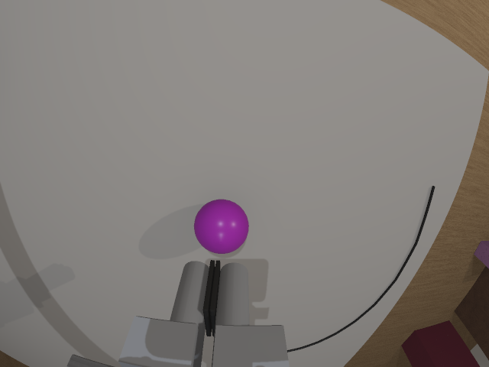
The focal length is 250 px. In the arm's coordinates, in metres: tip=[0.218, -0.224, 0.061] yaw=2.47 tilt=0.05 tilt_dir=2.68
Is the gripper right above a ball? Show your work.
Ball: at (221, 226)
Going straight down, the gripper lands at: (221, 187)
Gap right in the image ≈ 0.001 m
Gap up in the image ≈ -0.012 m
Image right, in the arm's axes = (cos(yaw), sin(yaw)) = (cos(2.47), sin(2.47)) = (-0.783, 0.622)
Image up, in the arm's axes = (-sin(yaw), cos(yaw)) = (-0.622, -0.783)
Move = gap right · image right + gap up · image up = 0.001 · (-0.783, 0.622) + (-0.012) · (-0.622, -0.783) = (0.007, 0.010) m
Goal = tip + move = (0.218, -0.224) + (0.007, 0.010) = (0.225, -0.214) m
Distance to move = √(0.007² + 0.010²) = 0.012 m
Lined up (within 0.02 m)? 0.012 < 0.02, so yes
